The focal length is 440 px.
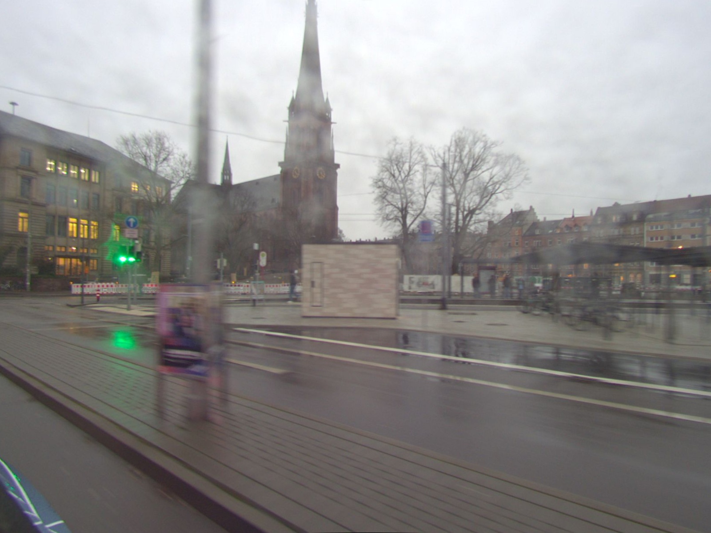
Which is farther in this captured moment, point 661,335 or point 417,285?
point 417,285

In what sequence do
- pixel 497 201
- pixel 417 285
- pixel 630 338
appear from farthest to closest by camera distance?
pixel 497 201 > pixel 417 285 > pixel 630 338

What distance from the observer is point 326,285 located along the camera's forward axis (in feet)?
56.0

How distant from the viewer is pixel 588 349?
952 centimetres

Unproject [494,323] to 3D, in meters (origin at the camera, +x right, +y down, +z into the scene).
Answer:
(5.19, 2.06, 16.32)

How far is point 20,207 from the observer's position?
6054 cm

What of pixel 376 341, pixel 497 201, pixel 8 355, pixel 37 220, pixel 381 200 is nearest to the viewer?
pixel 8 355

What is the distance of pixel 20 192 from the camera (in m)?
60.4

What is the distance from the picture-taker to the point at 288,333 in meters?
13.8

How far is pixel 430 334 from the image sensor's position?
1243 centimetres

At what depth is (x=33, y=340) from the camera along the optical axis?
10230 millimetres

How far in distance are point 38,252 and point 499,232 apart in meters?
63.1

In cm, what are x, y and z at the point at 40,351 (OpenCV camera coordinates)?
(-581, 153, 839)

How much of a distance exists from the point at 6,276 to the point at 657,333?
205 ft

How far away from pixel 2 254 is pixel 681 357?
212 feet

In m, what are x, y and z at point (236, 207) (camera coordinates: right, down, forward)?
(-18.76, -9.11, 71.01)

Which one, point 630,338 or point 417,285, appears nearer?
point 630,338

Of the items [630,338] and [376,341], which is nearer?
[630,338]

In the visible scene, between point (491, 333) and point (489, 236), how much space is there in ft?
156

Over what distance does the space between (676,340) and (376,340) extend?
30.6 feet

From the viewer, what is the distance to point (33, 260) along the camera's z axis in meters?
62.2

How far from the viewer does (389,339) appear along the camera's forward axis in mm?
16602

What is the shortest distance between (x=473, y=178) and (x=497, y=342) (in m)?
55.8
